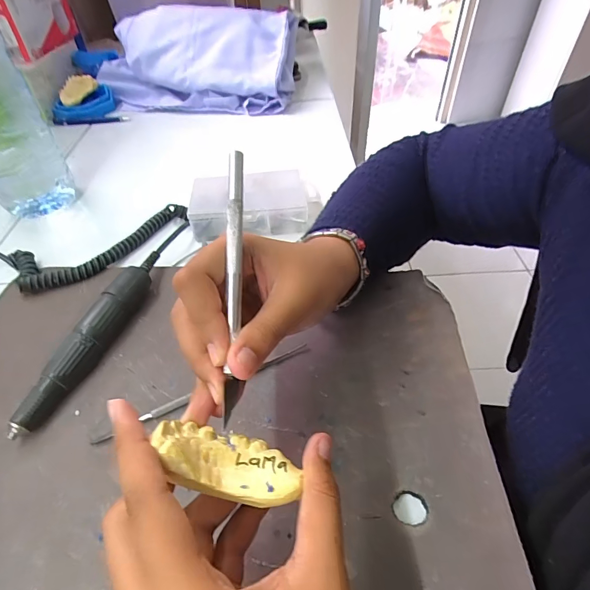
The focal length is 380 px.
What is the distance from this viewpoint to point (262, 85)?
575 mm

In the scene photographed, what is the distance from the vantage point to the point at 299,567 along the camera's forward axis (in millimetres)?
139

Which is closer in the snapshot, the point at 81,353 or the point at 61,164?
the point at 81,353

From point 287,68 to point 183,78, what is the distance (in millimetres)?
169

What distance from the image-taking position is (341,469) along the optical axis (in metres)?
0.230

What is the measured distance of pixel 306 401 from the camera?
0.850 feet

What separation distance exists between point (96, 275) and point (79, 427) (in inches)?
6.03

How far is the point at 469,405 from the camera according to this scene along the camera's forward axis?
0.256m

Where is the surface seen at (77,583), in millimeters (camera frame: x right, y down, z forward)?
(-113, 150, 188)

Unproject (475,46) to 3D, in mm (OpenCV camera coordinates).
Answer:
(898, -1254, 1997)

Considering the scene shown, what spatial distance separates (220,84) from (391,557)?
62.0 centimetres

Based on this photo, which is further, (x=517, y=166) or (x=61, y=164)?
(x=61, y=164)

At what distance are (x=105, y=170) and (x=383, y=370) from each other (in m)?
0.612

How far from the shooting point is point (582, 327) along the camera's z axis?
0.698ft

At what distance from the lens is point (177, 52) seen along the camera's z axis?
0.567 m

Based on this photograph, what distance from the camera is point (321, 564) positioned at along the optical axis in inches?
5.49

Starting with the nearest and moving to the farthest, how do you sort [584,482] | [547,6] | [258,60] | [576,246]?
1. [584,482]
2. [576,246]
3. [258,60]
4. [547,6]

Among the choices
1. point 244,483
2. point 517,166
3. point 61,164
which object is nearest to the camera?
point 244,483

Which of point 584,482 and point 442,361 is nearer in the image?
point 584,482

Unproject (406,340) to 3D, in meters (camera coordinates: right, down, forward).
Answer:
(0.083, 0.035, 0.294)

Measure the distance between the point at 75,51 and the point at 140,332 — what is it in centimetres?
64.8

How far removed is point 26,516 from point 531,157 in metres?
0.371

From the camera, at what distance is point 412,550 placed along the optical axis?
200mm
